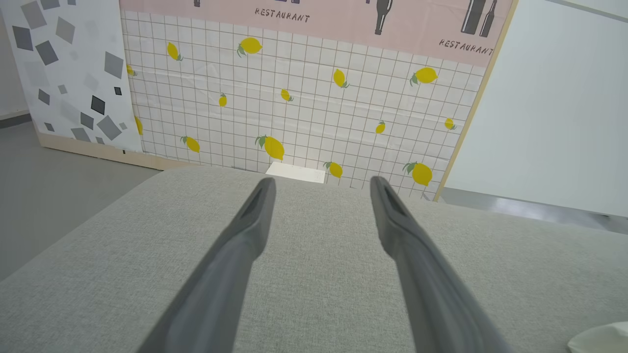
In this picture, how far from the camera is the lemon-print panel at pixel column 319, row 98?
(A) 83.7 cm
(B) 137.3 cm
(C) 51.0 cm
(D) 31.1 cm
A
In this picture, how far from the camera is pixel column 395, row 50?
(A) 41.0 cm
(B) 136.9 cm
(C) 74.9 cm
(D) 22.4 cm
C
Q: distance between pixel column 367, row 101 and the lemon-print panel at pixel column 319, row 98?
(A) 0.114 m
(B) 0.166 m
B
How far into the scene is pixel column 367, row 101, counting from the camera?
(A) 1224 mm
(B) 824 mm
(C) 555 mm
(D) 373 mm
B
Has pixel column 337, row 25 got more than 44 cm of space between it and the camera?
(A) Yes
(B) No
A
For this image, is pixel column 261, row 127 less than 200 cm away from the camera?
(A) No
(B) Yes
B
